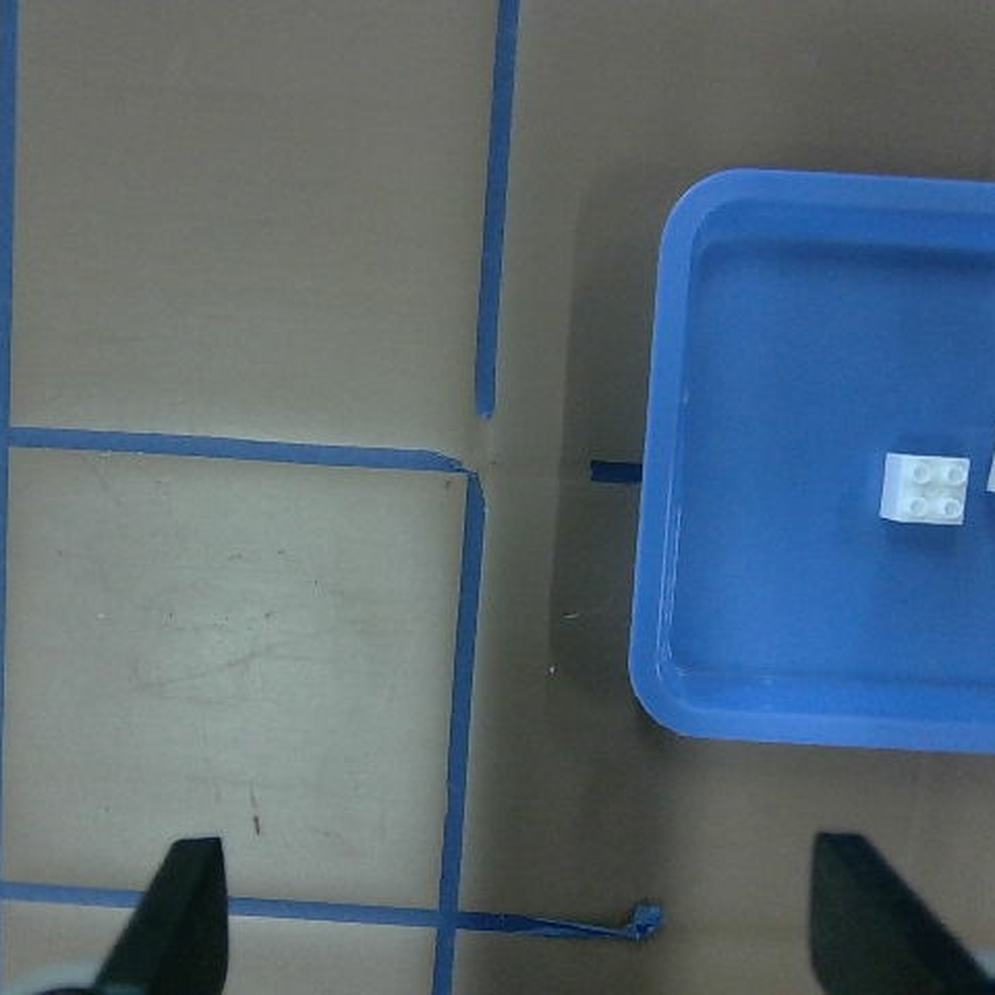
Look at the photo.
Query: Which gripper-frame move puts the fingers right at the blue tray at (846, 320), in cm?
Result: 18.0 right, 11.0 up and 32.8 forward
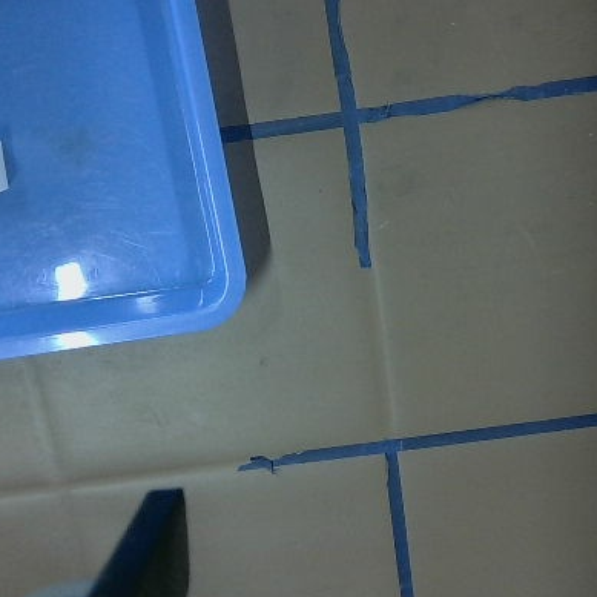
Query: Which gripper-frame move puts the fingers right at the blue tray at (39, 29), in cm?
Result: 20.5 left, 15.9 up and 30.4 forward
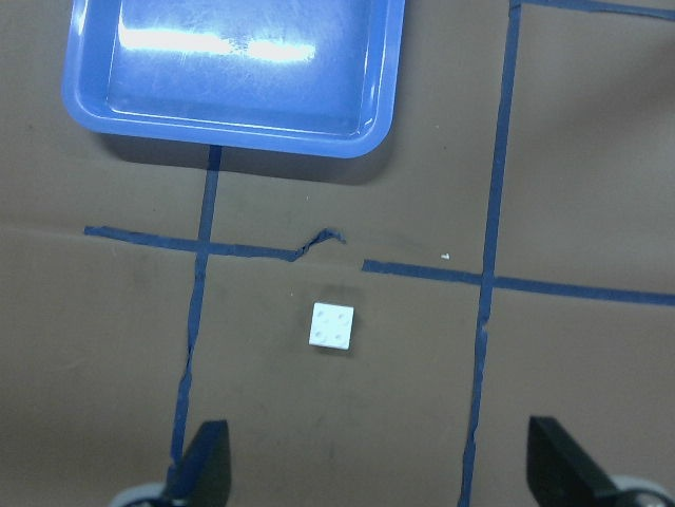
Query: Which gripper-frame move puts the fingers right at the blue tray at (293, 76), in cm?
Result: 5.2 left, 17.9 up and 27.9 forward
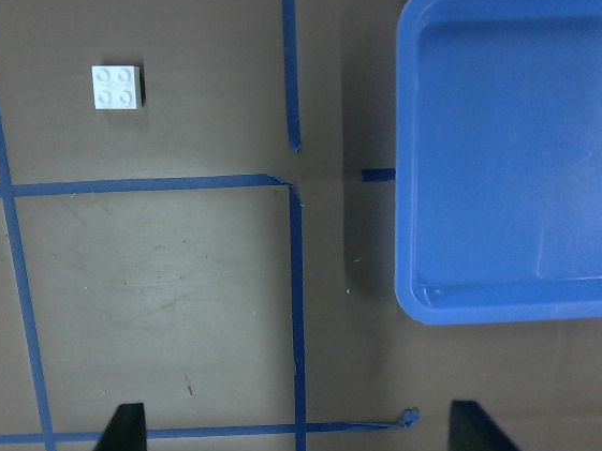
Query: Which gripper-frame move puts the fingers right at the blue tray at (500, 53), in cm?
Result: 17.5 right, 17.0 up and 25.5 forward
